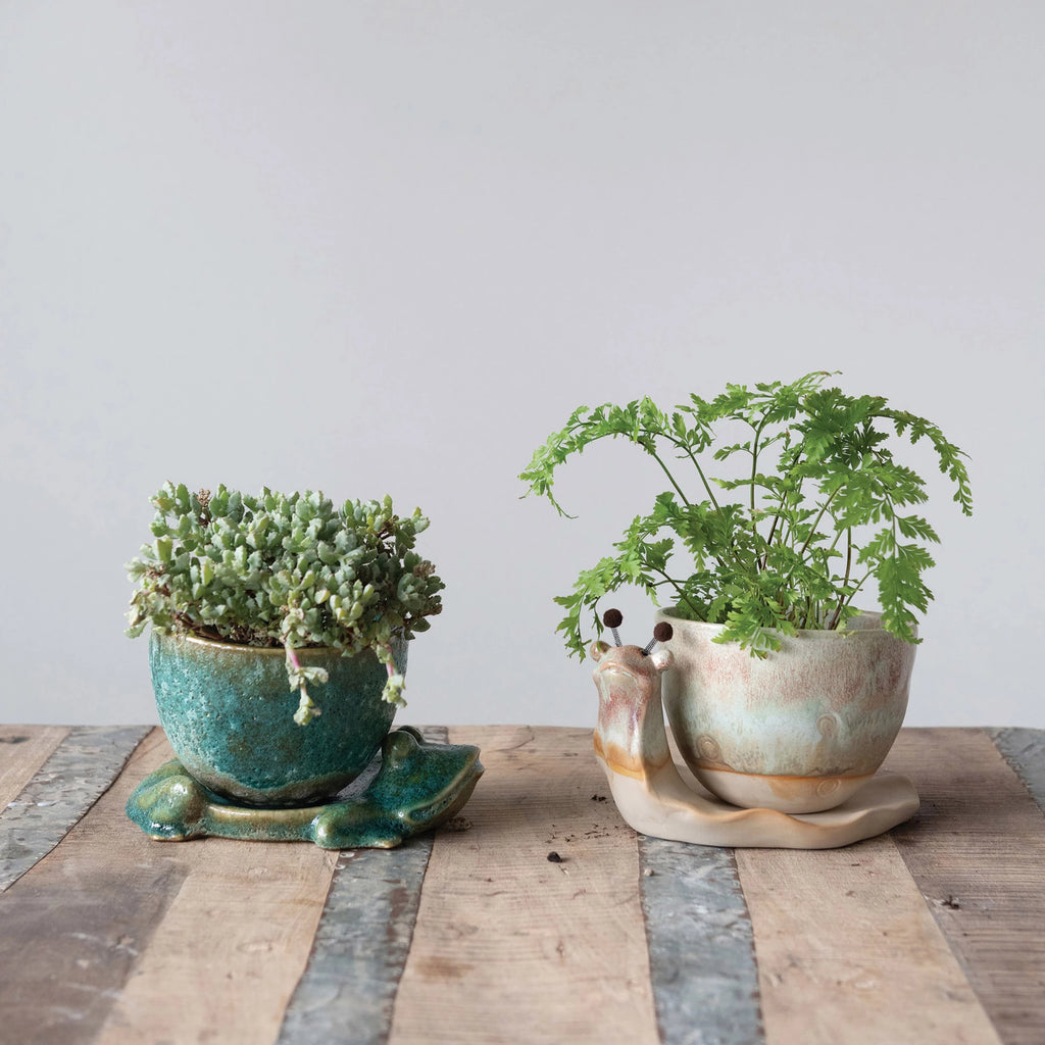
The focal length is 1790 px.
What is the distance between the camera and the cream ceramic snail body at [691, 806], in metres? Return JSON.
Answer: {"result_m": 0.941}
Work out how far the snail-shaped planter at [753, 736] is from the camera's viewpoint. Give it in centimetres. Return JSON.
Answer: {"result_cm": 93.0}
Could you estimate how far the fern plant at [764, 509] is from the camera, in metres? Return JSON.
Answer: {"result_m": 0.944}
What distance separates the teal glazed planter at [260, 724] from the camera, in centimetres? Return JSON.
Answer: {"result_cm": 91.5}
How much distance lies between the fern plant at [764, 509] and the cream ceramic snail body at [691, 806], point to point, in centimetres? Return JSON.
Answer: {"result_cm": 16.1}
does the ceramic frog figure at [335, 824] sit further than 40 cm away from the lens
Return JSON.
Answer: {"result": true}
